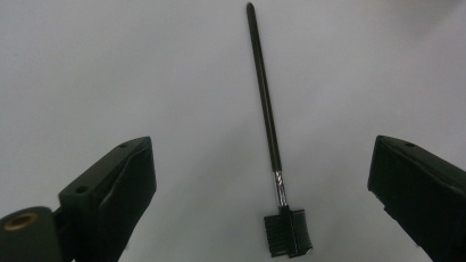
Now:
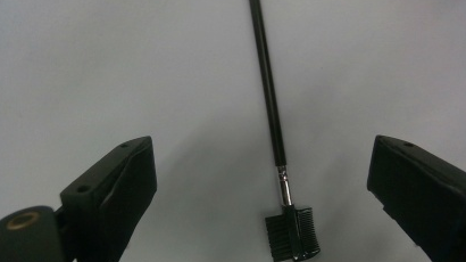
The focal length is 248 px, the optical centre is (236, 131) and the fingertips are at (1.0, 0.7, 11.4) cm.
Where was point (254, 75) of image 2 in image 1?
[253, 92]
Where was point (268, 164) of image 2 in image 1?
[265, 169]
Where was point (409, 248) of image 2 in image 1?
[407, 248]
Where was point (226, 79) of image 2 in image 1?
[231, 95]
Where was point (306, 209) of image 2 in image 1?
[299, 210]
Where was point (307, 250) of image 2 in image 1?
[301, 247]
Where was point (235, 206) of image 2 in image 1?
[237, 206]
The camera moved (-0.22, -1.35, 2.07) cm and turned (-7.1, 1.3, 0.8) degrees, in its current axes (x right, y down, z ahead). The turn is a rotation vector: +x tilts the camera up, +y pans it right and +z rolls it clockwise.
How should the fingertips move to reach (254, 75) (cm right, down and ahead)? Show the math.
Same point in image 1: (253, 92)
Lens distortion: small
Corrected for the turn = (253, 92) rotated by (7.1, -1.3, -0.8) degrees = (247, 60)
Parallax in y = 60 − 75 = -15 px
Pixels from centre = 60 − 131 = -71 px
Depth = (focal length × move down − pixels from centre × move ahead) ÷ parallax = (248 × (-1.35) − (-71) × 2.07) ÷ (-15) = (-334.8 − (-146.97)) ÷ (-15) = -187.83 ÷ (-15) = 12.5 cm
Right of the camera = (x − centre x) × depth ÷ focal length = (254 − 236) × 12.5 ÷ 248 = 0.9 cm
Down from the camera = (y − centre y) × depth ÷ focal length = (75 − 131) × 12.5 ÷ 248 = -2.8 cm
From the fingertips = (right, down, depth) − fingertips = (0.9, -2.8, 12.5) − (1.0, 0.7, 11.4) = (-0.1, -3.5, 1.1) cm
Would the fingertips close on that exact spot? no
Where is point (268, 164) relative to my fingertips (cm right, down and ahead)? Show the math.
Same point in image 1: (265, 169)
Lens distortion: small
Corrected for the turn = (265, 169) rotated by (7.1, -1.3, -0.8) degrees = (259, 138)
Parallax in y = 138 − 164 = -26 px
Pixels from centre = 138 − 131 = 7 px
Depth = (focal length × move down − pixels from centre × move ahead) ÷ parallax = (248 × (-1.35) − 7 × 2.07) ÷ (-26) = (-334.8 − 14.49) ÷ (-26) = -349.29 ÷ (-26) = 13.4 cm
Right of the camera = (x − centre x) × depth ÷ focal length = (268 − 236) × 13.4 ÷ 248 = 1.7 cm
Down from the camera = (y − centre y) × depth ÷ focal length = (164 − 131) × 13.4 ÷ 248 = 1.8 cm
From the fingertips = (right, down, depth) − fingertips = (1.7, 1.8, 13.4) − (1.0, 0.7, 11.4) = (0.7, 1.1, 2.0) cm
Would the fingertips close on that exact spot? no
